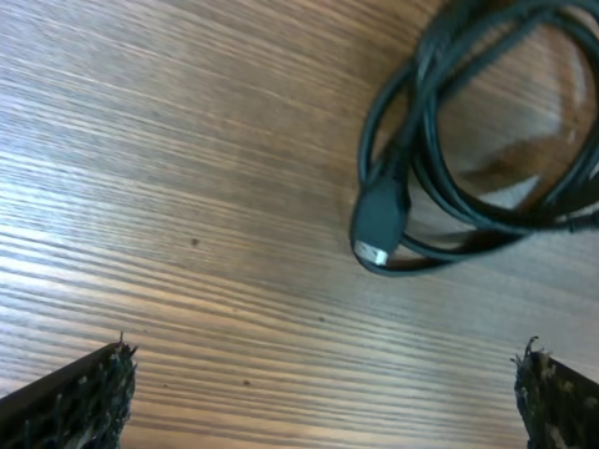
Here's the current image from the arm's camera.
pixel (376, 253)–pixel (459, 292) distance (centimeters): 8
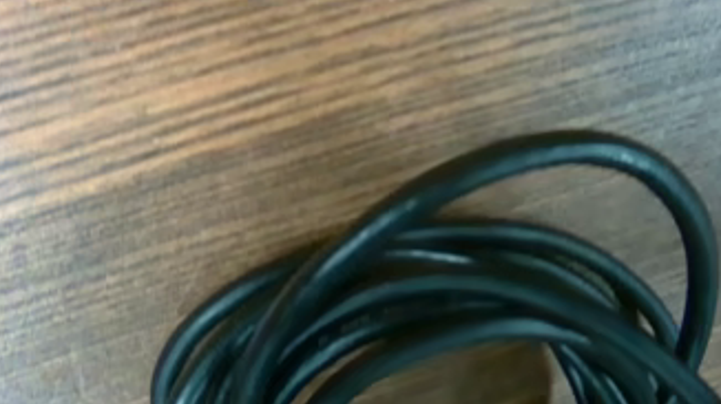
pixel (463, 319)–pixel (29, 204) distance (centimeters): 9
